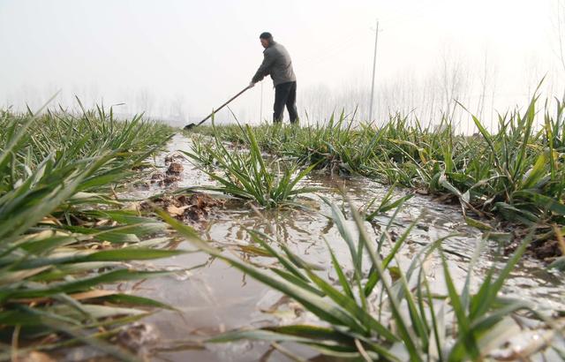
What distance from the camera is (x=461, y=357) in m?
0.50

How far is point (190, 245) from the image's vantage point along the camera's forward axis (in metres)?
1.09

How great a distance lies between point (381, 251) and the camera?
3.58 feet

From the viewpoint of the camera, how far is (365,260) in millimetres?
1023

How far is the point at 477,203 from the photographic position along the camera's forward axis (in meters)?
1.74

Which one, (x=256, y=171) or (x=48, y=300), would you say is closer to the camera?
(x=48, y=300)

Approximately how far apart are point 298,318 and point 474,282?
1.66 feet

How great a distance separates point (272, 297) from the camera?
30.7 inches

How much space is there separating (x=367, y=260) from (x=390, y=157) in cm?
241

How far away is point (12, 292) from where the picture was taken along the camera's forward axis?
1.84 feet

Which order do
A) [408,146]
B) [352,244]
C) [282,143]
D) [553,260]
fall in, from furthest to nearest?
[282,143], [408,146], [553,260], [352,244]

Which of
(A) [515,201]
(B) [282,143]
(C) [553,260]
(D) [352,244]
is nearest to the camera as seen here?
(D) [352,244]

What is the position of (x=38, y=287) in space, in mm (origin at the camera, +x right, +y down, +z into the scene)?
(-412, 180, 608)

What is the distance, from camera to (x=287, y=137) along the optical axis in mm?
4395

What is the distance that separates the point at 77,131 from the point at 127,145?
637 mm

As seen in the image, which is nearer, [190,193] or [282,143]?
[190,193]

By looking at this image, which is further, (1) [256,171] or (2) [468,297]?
(1) [256,171]

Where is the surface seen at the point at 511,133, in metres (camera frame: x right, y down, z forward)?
(1.41, -0.29, 2.22)

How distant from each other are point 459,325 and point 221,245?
0.72 metres

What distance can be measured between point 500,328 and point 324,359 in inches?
10.7

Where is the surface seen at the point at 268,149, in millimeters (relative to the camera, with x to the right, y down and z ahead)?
(-175, -400, 4598)

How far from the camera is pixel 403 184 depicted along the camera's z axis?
227 cm

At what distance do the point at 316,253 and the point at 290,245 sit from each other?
0.34ft
